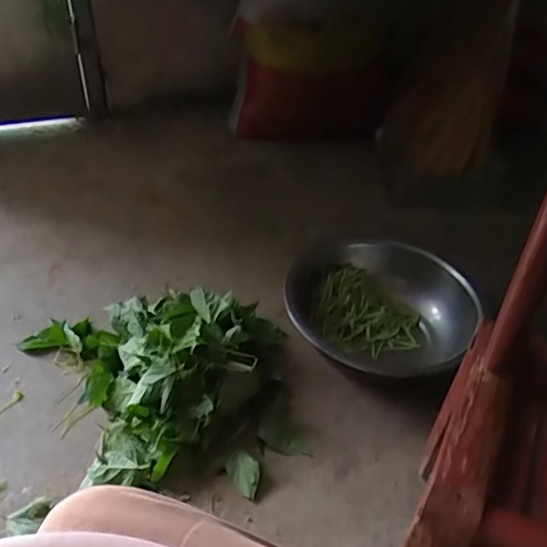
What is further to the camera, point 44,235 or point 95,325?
point 44,235

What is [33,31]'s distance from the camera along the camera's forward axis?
4.970 ft

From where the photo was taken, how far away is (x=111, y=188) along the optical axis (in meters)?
1.441

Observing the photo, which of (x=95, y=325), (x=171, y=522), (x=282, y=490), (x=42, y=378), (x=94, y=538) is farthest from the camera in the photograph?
(x=95, y=325)

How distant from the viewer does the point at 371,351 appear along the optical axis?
1012 mm

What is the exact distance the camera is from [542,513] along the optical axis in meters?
0.491

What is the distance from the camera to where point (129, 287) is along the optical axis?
110.2 centimetres

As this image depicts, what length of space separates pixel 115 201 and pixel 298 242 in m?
0.483

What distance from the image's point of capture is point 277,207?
4.142 ft

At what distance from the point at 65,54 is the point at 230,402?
122.7 centimetres

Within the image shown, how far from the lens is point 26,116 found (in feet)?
5.409

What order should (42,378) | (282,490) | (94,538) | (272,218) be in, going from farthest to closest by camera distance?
1. (272,218)
2. (42,378)
3. (282,490)
4. (94,538)

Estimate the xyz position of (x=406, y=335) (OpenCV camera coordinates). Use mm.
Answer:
(243, 114, 1038)

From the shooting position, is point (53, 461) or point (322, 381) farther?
point (322, 381)

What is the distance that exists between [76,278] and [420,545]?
2.735ft

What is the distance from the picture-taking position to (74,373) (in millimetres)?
943

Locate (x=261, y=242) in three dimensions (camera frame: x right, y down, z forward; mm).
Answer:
(-28, -72, 1311)

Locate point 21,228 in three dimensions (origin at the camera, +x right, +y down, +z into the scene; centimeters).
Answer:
(-58.0, -10.5, 130.7)

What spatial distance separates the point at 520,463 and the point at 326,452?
37.6 cm

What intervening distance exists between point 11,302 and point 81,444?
373 mm

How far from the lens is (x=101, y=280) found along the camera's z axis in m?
1.104

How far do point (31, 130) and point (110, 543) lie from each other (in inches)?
59.77

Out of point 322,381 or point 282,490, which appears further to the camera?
point 322,381
